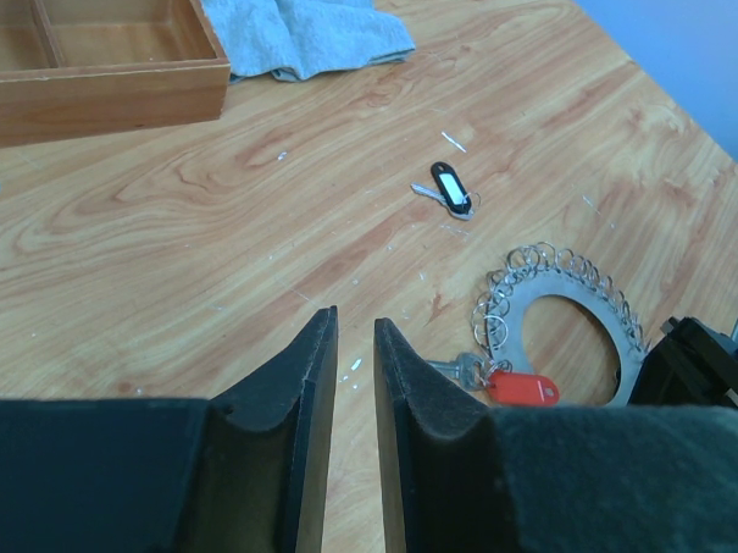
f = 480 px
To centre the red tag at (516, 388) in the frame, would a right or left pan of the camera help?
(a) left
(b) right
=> (b)
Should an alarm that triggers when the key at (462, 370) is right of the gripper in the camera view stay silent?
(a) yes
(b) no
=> (b)
